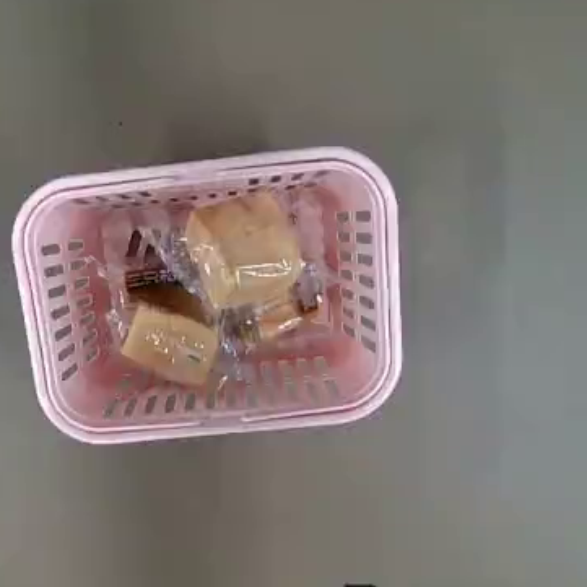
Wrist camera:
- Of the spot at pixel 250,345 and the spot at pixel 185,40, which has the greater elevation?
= spot at pixel 250,345
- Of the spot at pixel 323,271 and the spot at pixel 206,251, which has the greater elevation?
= spot at pixel 206,251
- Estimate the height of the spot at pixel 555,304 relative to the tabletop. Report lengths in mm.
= 0
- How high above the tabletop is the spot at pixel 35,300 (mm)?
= 150
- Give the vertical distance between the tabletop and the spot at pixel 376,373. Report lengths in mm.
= 142
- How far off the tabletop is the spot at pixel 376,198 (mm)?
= 141
